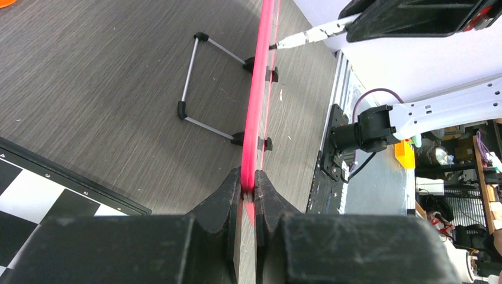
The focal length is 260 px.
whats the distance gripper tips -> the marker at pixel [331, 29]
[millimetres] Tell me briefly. From the fingertips, the distance to the marker at pixel [331, 29] comes to 123 mm.
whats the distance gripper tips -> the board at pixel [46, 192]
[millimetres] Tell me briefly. From the fingertips, the distance to the board at pixel [46, 192] comes to 200 mm.
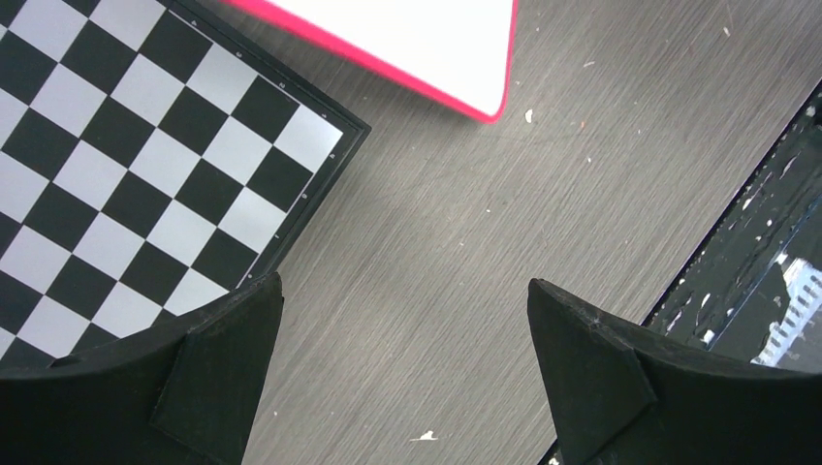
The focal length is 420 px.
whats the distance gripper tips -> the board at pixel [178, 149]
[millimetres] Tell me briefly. From the fingertips, the distance to the board at pixel [178, 149] comes to 228 mm.
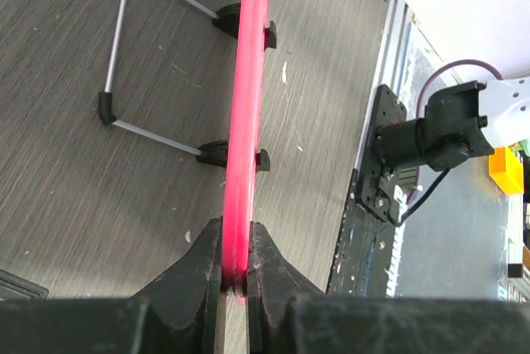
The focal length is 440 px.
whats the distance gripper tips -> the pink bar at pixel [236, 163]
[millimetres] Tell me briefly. From the fingertips, the distance to the pink bar at pixel [236, 163] comes to 52 mm.
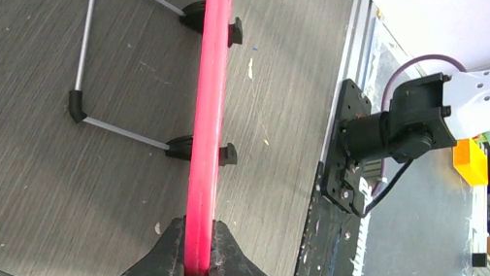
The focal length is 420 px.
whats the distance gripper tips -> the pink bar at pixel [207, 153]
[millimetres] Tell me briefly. From the fingertips, the distance to the pink bar at pixel [207, 153] comes to 54 mm.
